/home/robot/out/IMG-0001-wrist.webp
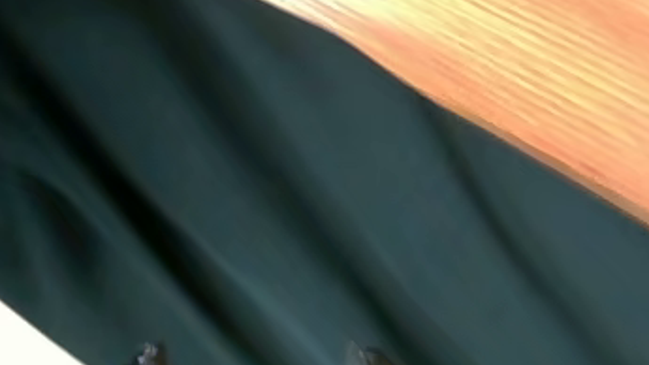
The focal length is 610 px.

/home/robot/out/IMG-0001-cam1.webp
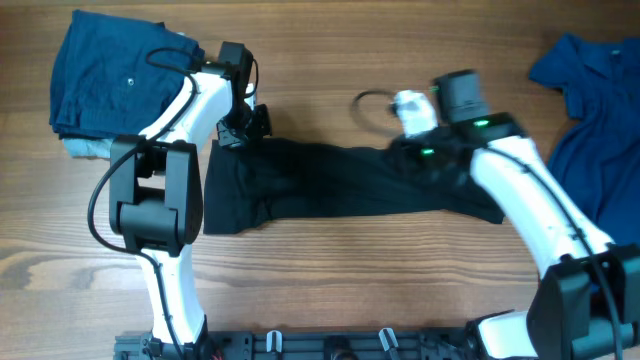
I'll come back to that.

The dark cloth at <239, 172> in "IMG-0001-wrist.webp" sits 21 cm from the camera.
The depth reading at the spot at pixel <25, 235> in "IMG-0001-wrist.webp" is 24 cm.
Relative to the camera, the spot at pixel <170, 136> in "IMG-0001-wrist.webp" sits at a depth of 22 cm.
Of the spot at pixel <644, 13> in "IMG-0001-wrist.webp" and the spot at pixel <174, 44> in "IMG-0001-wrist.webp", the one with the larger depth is the spot at pixel <174, 44> in "IMG-0001-wrist.webp".
